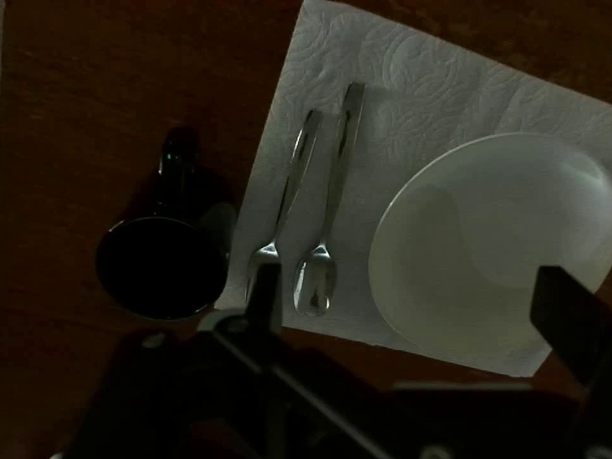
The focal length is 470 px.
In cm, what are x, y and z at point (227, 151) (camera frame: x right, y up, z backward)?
(-6.1, 6.1, -36.4)

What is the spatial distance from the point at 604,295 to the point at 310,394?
1.567ft

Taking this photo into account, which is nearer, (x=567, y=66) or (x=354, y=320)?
(x=567, y=66)

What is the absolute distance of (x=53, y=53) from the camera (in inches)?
12.87

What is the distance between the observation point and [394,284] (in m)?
0.406

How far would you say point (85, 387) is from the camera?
46.9 cm

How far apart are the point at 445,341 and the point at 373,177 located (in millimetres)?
183

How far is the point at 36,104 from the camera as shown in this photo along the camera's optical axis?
342mm

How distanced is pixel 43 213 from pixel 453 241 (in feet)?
1.120

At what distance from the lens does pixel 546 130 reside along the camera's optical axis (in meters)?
0.368

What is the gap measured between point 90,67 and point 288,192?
0.550 feet

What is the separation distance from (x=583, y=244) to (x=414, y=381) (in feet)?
0.711

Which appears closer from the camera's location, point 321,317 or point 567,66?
point 567,66

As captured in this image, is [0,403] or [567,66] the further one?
[0,403]

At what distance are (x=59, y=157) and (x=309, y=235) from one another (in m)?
0.203

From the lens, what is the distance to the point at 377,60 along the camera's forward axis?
340 millimetres

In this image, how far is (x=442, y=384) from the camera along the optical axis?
1.642ft

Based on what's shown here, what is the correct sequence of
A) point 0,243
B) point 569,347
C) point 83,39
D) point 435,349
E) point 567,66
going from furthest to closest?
point 435,349 > point 0,243 > point 567,66 > point 83,39 > point 569,347

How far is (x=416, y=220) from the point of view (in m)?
0.386

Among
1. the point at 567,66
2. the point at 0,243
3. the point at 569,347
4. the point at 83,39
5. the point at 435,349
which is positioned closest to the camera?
the point at 569,347

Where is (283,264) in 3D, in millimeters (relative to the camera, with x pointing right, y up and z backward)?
(-20, -31, -412)

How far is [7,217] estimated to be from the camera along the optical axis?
1.248ft

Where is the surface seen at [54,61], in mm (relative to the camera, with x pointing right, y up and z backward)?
(-174, 117, -329)
